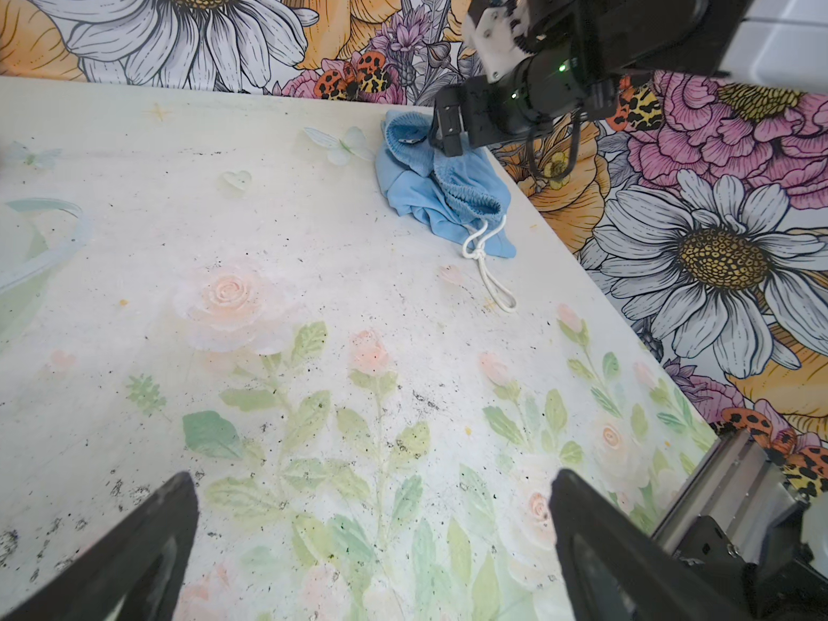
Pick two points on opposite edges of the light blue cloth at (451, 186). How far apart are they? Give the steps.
Actual size: about 21.3 cm
Edges: (381, 146), (503, 216)
Size in pixels = sqrt((503 - 381)^2 + (216 - 146)^2) = 141 px
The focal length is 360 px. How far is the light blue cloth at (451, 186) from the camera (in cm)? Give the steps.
Distance from the camera = focal length * actual size / size in pixels = 360 * 21.3 / 141 = 54.4 cm
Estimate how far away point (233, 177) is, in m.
0.445
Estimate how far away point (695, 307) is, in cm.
56.9
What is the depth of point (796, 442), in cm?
50.5
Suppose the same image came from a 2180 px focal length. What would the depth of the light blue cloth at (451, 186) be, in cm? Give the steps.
Distance from the camera = focal length * actual size / size in pixels = 2180 * 21.3 / 141 = 329.3 cm
